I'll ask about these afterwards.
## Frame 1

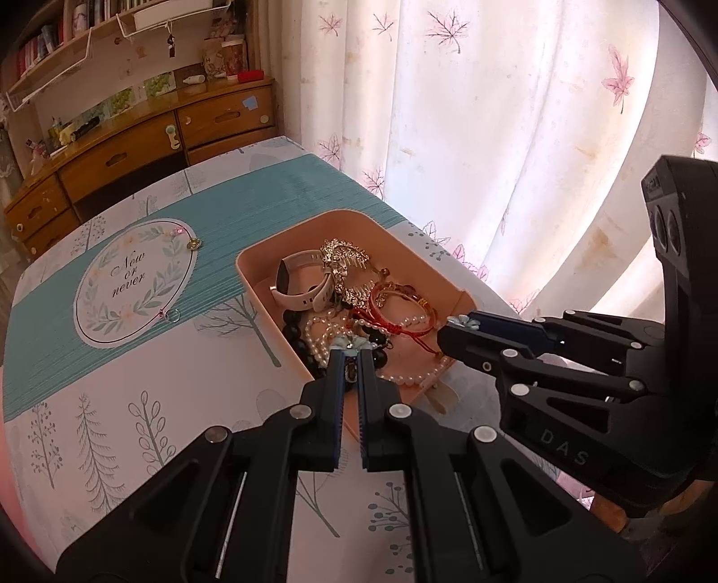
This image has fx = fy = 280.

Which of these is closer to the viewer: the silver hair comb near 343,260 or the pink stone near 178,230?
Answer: silver hair comb
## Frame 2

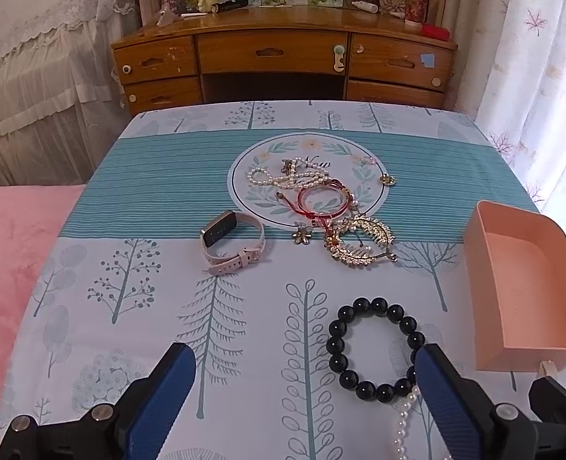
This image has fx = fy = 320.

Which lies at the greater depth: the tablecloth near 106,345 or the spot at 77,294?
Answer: spot at 77,294
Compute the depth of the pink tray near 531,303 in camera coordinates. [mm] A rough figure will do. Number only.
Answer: 254
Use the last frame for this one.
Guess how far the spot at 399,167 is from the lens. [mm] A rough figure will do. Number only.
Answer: 412
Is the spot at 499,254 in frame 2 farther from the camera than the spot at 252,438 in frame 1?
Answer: Yes
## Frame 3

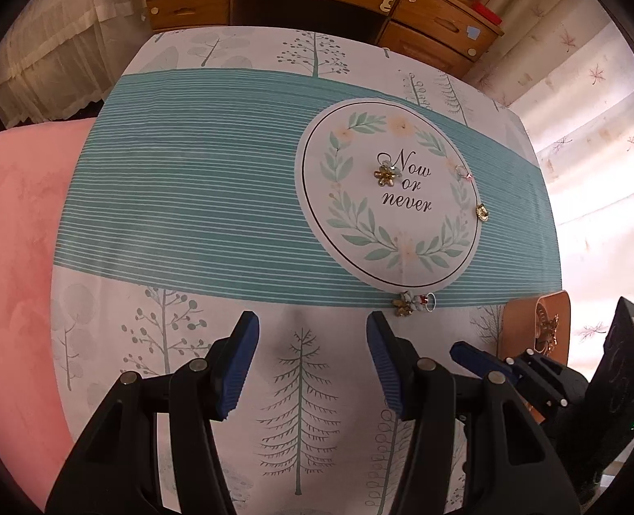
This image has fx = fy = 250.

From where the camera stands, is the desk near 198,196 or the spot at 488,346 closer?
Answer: desk near 198,196
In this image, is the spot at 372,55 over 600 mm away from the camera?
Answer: No
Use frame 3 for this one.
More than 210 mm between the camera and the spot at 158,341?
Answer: No
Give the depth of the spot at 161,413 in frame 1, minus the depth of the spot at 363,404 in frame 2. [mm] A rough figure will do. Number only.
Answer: -45
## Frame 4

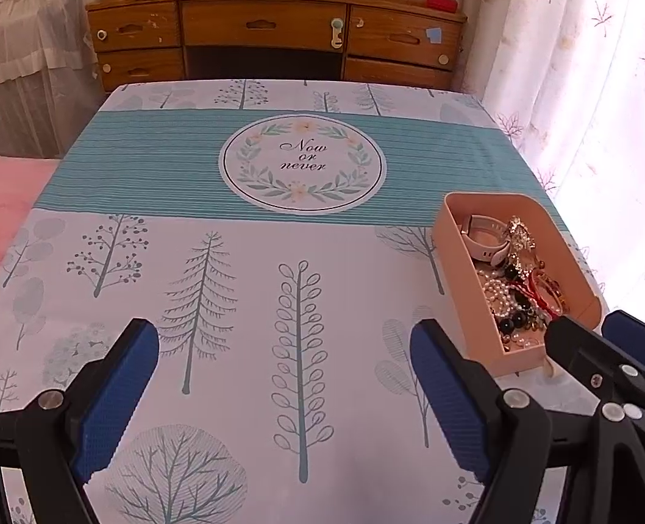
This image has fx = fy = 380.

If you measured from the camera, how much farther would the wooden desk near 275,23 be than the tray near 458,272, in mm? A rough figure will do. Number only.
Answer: 579
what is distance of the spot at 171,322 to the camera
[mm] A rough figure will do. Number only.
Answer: 289
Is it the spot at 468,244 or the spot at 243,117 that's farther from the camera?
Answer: spot at 243,117
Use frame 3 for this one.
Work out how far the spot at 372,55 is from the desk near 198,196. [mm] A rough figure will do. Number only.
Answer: 284
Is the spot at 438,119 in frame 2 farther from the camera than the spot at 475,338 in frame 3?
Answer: Yes
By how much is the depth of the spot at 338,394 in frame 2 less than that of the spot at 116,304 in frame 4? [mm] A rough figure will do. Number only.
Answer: 72
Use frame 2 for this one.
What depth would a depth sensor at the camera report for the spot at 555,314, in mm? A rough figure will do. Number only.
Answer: 238
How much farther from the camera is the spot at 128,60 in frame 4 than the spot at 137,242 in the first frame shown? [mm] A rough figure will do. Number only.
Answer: 674
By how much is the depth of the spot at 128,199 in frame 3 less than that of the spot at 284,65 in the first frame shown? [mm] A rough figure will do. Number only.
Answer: 460
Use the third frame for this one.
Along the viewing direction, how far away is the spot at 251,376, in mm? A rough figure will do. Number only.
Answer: 161
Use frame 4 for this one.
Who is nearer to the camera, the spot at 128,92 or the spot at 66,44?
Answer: spot at 128,92
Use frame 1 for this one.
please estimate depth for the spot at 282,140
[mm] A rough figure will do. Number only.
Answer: 487
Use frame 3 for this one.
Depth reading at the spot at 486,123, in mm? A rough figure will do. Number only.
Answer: 272
